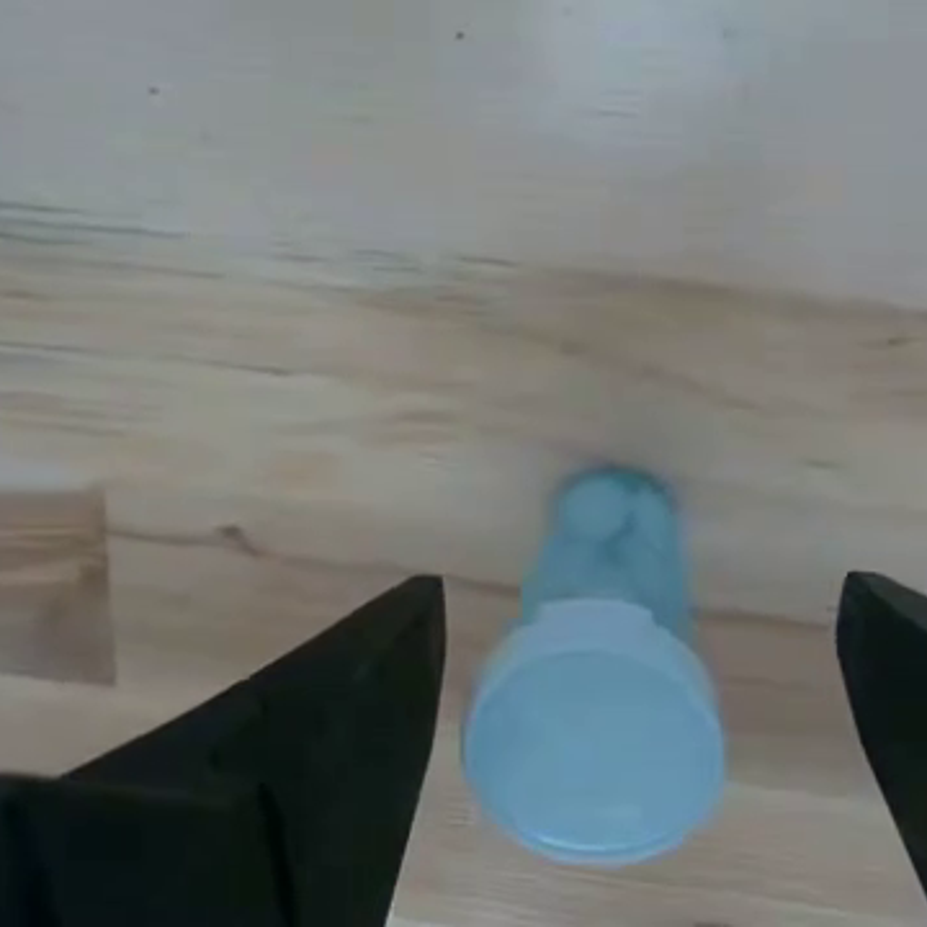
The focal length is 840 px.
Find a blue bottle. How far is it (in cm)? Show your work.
Position in the image: (598, 683)
Endpoints: (472, 693), (693, 648)
Size in pixels = √((693 - 472)² + (693 - 648)²) = 226 px
Physical size ≈ 2.2 cm
Distance = focal length · physical size / size in pixels = 840 · 2.2 / 226 = 8.2 cm
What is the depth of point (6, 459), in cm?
14.5
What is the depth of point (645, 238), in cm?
12.5
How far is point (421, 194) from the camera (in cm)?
12.6
